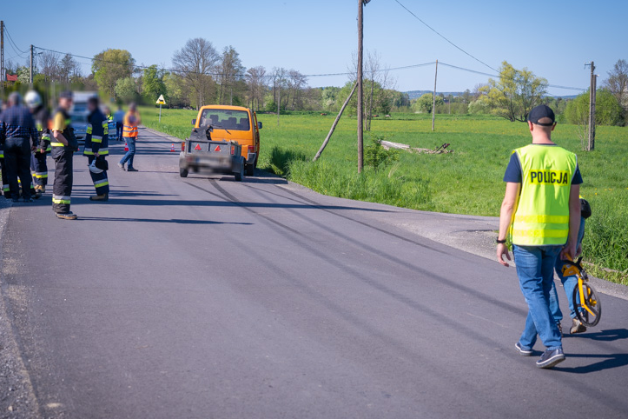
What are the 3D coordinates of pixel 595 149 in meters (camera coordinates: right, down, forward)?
(19.39, -4.15, 46.79)

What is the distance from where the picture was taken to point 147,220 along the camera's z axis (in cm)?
1121

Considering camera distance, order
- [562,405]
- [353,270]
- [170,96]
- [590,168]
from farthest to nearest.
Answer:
1. [590,168]
2. [170,96]
3. [353,270]
4. [562,405]

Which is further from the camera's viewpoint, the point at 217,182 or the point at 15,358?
the point at 217,182

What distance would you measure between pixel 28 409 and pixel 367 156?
70.6ft

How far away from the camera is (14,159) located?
12255 millimetres

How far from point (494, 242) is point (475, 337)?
5400mm

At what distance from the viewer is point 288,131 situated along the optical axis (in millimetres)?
68521

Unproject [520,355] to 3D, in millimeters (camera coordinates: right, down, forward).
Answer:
(1632, 1149, 5312)

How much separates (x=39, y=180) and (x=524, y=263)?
11306mm

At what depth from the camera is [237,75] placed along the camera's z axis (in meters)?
63.7

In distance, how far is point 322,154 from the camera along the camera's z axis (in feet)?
115

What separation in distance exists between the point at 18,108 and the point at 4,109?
10.4 inches

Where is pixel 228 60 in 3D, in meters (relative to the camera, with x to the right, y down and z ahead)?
(-8.46, -14.64, 66.17)

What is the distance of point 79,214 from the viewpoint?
11.4m

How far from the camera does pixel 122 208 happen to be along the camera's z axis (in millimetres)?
12417

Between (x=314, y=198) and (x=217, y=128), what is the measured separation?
16.6ft

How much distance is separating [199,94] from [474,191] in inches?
1042

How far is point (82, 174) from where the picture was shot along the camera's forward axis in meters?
18.5

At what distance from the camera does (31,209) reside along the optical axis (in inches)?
461

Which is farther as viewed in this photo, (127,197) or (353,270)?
(127,197)

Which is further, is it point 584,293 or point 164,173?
point 164,173

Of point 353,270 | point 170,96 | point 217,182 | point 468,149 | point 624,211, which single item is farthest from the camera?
point 468,149
